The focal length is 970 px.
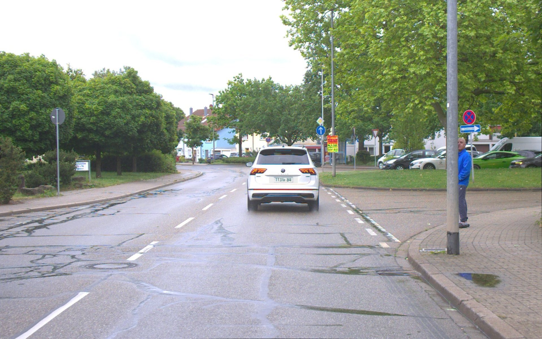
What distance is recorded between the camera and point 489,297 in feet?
31.9

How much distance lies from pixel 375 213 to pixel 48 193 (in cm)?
1385

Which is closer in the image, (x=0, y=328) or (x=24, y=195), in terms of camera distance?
(x=0, y=328)

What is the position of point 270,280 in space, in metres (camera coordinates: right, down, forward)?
(0.01, 1.35, 11.46)

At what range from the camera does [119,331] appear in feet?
27.0

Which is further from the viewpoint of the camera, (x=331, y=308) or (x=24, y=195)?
(x=24, y=195)

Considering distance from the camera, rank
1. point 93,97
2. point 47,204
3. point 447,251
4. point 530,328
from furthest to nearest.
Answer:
point 93,97 → point 47,204 → point 447,251 → point 530,328

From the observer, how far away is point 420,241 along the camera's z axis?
1561cm

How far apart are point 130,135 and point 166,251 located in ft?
119

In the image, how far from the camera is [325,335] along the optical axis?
26.2ft

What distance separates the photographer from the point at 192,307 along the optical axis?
31.3ft

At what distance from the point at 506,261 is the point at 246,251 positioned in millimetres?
3992

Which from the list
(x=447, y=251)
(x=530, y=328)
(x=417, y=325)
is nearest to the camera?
(x=530, y=328)

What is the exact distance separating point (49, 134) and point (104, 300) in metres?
33.7

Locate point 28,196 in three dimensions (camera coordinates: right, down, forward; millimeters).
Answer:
(-7792, 990, 31372)

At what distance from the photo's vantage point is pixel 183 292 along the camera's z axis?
417 inches

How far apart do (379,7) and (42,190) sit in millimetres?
20006

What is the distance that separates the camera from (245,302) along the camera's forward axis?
968 centimetres

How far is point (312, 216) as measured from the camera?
73.8ft

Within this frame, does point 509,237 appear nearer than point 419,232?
Yes

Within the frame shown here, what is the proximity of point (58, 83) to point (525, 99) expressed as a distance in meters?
21.3

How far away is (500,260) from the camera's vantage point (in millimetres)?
12626

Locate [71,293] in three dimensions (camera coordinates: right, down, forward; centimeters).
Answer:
(-211, 135, 1033)
